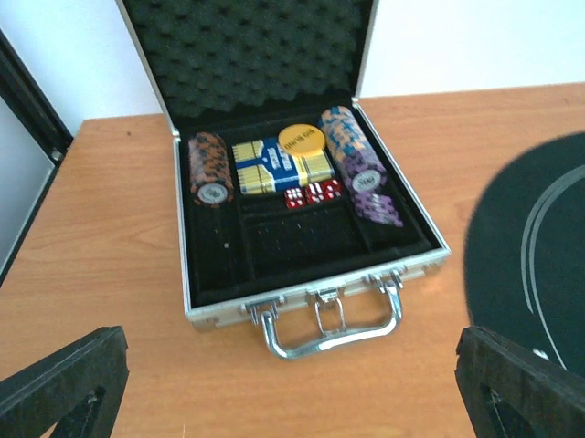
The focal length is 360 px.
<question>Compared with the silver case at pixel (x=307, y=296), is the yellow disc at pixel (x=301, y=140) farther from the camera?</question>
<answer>yes</answer>
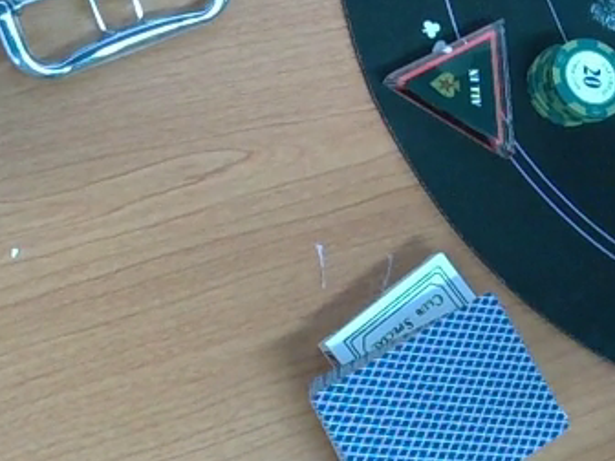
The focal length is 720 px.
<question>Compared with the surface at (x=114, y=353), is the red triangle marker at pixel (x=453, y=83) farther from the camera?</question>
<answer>yes</answer>
